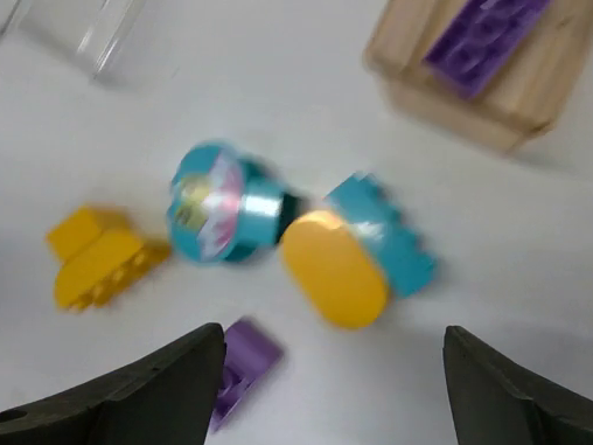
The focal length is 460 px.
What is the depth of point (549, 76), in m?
0.18
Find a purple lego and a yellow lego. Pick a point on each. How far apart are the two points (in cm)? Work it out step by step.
Purple lego: at (252, 353), depth: about 24.8 cm
Yellow lego: at (104, 256), depth: about 24.5 cm
Gap in the image plane: about 9.5 cm
Depth gap = 24.8 - 24.5 = 0.3 cm
Total distance = sqrt(gap in the image plane^2 + depth gap^2) = sqrt(9.5^2 + 0.3^2) = 9.5 cm
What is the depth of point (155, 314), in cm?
27.6
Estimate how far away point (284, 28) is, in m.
0.26
